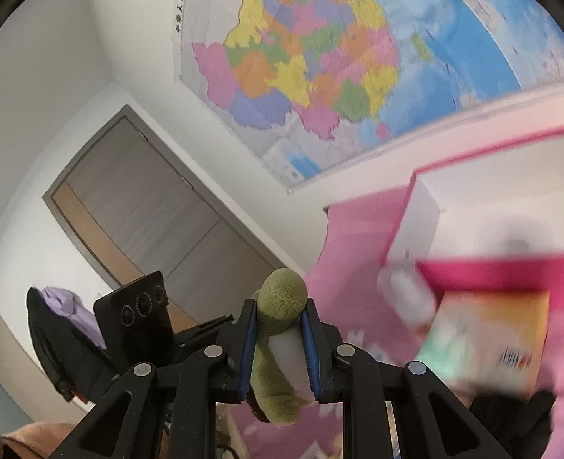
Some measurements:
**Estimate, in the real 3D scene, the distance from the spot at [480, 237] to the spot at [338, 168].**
roughly 37.9 cm

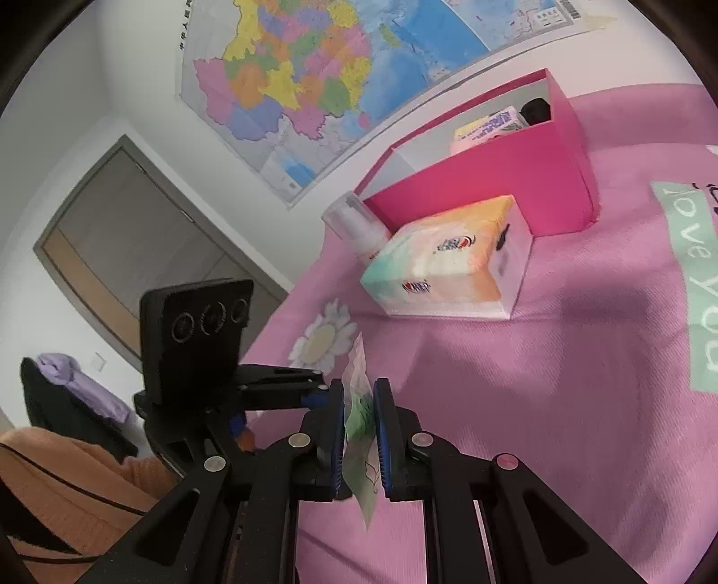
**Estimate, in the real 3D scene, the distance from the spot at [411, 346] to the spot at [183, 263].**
roughly 149.9 cm

